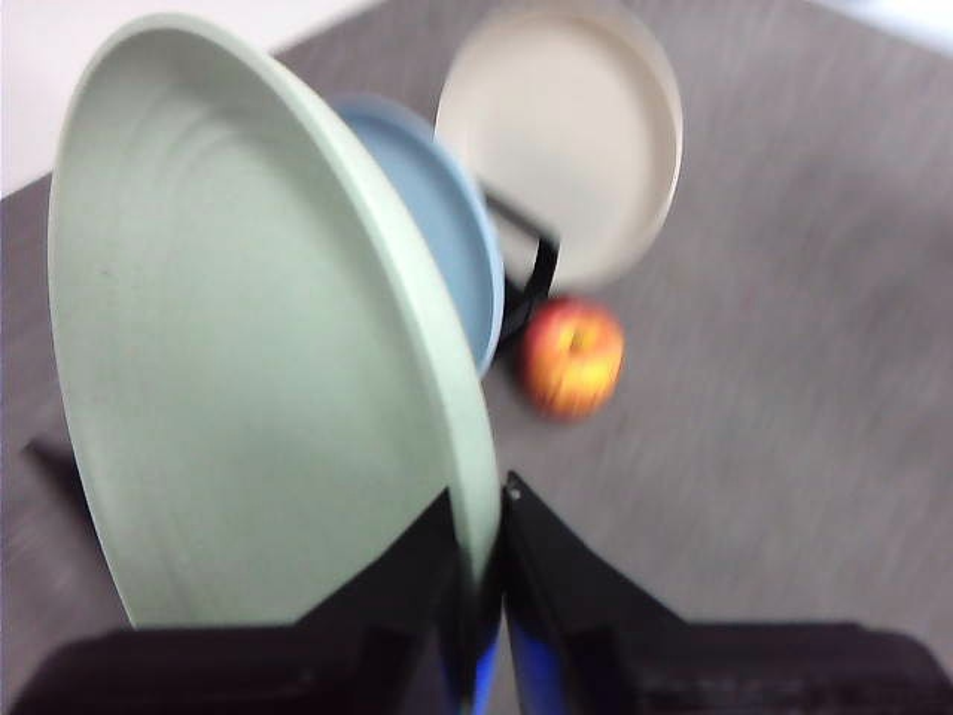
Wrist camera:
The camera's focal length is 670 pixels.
the apple is the destination; in depth from the camera, the green plate at column 273, row 398 goes farther
Shifting the blue plate at column 444, row 201 onto where the apple at column 574, row 341 is means going, along the camera's axes, 0.079 meters right, 0.078 meters down and 0.047 meters forward.
The horizontal direction the green plate at column 273, row 398 must move in the image to reach the blue plate at column 444, row 201 is right.
The green plate at column 273, row 398 is the target; the vertical direction the blue plate at column 444, row 201 needs to travel in the image is down.
